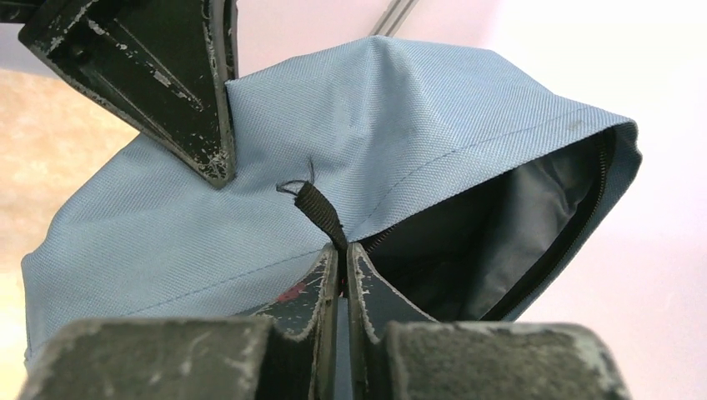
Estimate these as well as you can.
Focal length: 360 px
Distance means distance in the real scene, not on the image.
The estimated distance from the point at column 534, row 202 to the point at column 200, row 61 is 181 mm.
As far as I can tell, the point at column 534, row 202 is 201 mm from the camera.
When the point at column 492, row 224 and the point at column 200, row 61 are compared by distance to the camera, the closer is the point at column 200, row 61.
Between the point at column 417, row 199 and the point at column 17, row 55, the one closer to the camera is the point at column 417, row 199.
